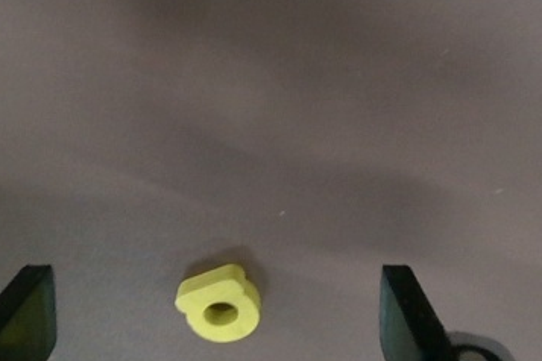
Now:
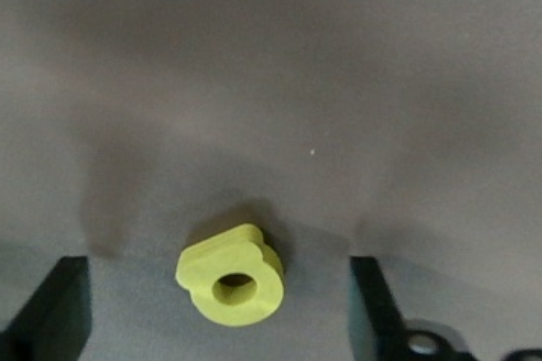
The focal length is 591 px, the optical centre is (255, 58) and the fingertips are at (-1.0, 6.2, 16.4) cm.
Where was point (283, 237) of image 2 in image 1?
[260, 274]
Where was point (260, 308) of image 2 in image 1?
[241, 328]
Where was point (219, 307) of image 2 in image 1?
[209, 327]
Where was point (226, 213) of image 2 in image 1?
[216, 255]
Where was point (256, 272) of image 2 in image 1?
[237, 302]
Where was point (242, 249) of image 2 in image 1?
[227, 284]
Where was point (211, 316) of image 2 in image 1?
[203, 333]
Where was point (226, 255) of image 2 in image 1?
[215, 289]
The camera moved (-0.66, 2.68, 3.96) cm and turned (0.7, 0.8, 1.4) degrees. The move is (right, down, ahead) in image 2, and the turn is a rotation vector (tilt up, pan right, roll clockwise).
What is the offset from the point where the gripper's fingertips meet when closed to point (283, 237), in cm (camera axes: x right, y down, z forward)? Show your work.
In image 1: (260, 274)
Lens distortion: small
Without the rotation = (260, 274) rotated by (-0.7, -0.8, -1.4) degrees = (257, 282)
Shift in y = 282 − 237 = 45 px
Pixels from centre = 282 − 58 = 224 px
Depth = (focal length × move down − pixels from centre × move ahead) ÷ shift = (591 × 2.68 − 224 × 3.96) ÷ 45 = (1583.88 − 887.04) ÷ 45 = 696.84 ÷ 45 = 15.5 cm
Right of the camera = (x − centre x) × depth ÷ focal length = (283 − 255) × 15.5 ÷ 591 = 0.7 cm
Down from the camera = (y − centre y) × depth ÷ focal length = (237 − 58) × 15.5 ÷ 591 = 4.7 cm
Offset = (right, down, depth) − fingertips = (0.7, 4.7, 15.5) − (-1.0, 6.2, 16.4) = (1.7, -1.5, -0.9) cm
Would the fingertips close on that exact spot? maybe
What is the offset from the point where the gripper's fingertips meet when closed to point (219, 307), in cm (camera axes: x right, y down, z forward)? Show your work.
In image 1: (209, 327)
Lens distortion: small
Without the rotation = (209, 327) rotated by (-0.7, -0.8, -1.4) degrees = (207, 337)
Shift in y = 337 − 307 = 30 px
Pixels from centre = 337 − 58 = 279 px
Depth = (focal length × move down − pixels from centre × move ahead) ÷ shift = (591 × 2.68 − 279 × 3.96) ÷ 30 = (1583.88 − 1104.84) ÷ 30 = 479.04 ÷ 30 = 16.0 cm
Right of the camera = (x − centre x) × depth ÷ focal length = (219 − 255) × 16.0 ÷ 591 = -1.0 cm
Down from the camera = (y − centre y) × depth ÷ focal length = (307 − 58) × 16.0 ÷ 591 = 6.7 cm
Offset = (right, down, depth) − fingertips = (-1.0, 6.7, 16.0) − (-1.0, 6.2, 16.4) = (0.0, 0.5, -0.4) cm
Would the fingertips close on that exact spot? yes
